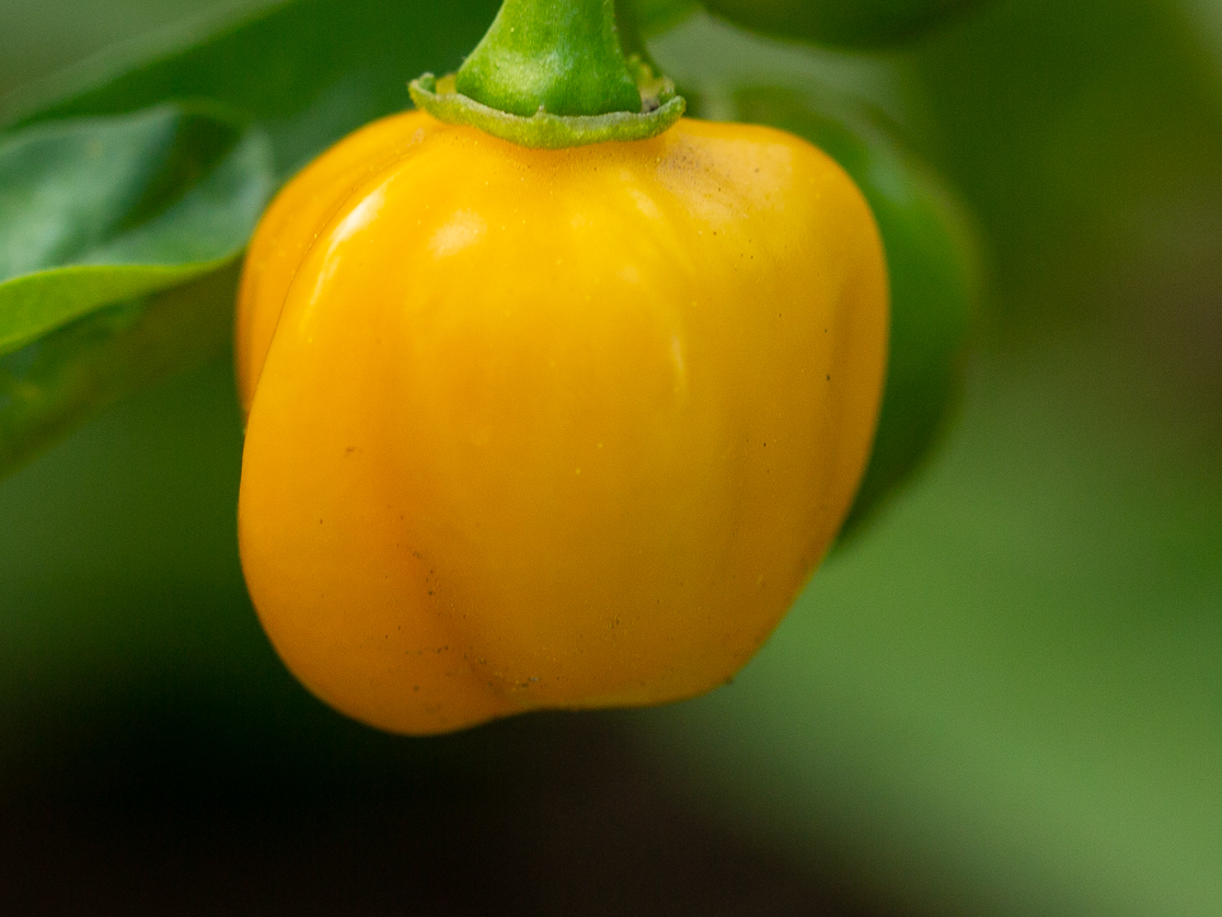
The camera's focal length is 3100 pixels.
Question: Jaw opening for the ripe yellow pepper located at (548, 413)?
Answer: 4.1 cm

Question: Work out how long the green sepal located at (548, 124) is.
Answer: 1.8 cm

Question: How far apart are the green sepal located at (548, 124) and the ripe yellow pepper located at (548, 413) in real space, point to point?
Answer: 2.1 cm

